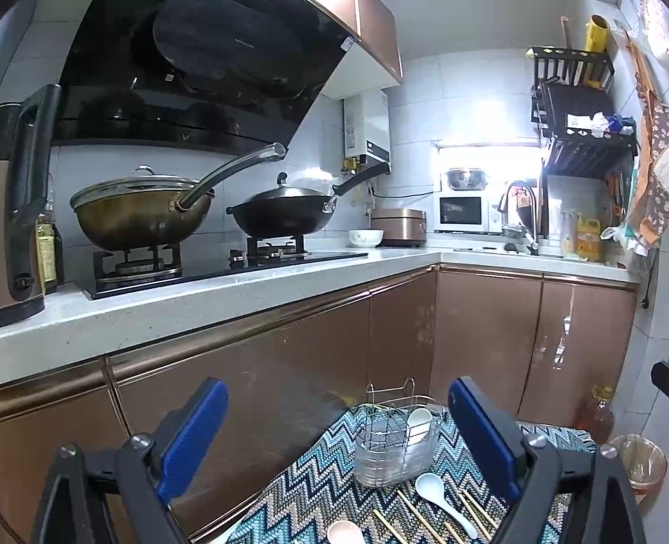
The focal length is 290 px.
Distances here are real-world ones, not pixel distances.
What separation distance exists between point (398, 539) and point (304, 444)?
10.97 inches

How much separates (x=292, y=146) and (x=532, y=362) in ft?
4.528

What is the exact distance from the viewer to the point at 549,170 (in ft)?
3.825

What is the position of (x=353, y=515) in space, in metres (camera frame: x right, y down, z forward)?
(0.027, 0.357, 0.319)

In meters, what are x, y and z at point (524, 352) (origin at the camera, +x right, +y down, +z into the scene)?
(0.767, 0.308, 0.958)

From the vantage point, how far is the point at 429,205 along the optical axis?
1673mm

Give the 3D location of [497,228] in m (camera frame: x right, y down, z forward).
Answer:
(0.890, -0.254, 1.415)

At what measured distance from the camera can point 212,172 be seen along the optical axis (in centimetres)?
41.0

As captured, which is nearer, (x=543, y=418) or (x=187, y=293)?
(x=187, y=293)

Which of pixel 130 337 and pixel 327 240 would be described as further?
pixel 327 240

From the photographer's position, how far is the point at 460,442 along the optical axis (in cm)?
47.4

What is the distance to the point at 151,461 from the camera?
2.37 inches

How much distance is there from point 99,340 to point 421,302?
0.959 metres

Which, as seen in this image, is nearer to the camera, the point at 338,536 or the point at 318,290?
the point at 338,536

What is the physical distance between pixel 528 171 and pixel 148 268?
1.778 metres

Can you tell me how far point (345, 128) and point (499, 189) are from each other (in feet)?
3.011

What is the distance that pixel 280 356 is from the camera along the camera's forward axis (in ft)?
1.450

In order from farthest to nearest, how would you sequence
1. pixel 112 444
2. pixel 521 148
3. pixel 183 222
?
pixel 521 148, pixel 183 222, pixel 112 444

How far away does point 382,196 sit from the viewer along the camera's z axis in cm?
182.4

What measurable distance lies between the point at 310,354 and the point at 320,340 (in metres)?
0.036

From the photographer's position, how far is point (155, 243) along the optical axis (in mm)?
488

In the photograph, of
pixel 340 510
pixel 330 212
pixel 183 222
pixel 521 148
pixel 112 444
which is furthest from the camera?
pixel 521 148

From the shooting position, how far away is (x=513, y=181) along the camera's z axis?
1191 millimetres
